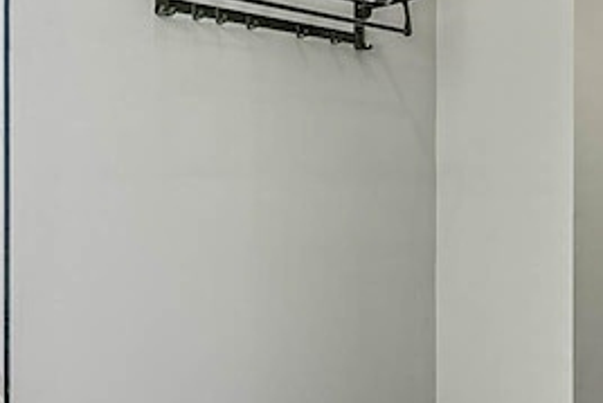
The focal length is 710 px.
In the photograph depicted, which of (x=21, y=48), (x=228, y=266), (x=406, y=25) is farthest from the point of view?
(x=406, y=25)

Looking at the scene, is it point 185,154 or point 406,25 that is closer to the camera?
point 185,154

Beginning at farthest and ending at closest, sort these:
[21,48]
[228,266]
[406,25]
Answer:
[406,25] → [228,266] → [21,48]

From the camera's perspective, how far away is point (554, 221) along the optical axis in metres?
1.91

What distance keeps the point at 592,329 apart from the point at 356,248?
0.67 meters

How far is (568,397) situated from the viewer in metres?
1.88

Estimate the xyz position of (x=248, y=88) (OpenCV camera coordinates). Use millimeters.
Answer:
(-138, -287, 1820)

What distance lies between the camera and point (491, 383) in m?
2.09

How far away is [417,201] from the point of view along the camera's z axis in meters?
2.19

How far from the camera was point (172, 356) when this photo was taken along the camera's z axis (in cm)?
167

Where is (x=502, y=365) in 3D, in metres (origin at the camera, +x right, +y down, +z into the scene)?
(0.58, 0.47, 2.05)

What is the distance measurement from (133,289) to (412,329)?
3.10ft

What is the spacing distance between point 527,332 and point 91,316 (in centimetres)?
118

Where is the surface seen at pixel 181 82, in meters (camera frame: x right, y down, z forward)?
(-0.29, -0.29, 1.70)

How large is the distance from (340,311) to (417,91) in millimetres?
717

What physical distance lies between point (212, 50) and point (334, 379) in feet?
3.15

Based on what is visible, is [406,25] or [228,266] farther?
[406,25]

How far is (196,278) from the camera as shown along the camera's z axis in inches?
67.5

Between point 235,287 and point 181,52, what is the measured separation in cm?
59

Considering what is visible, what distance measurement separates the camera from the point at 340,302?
201cm

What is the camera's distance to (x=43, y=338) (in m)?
1.48

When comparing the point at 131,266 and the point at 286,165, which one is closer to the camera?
the point at 131,266

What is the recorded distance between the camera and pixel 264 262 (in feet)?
6.05
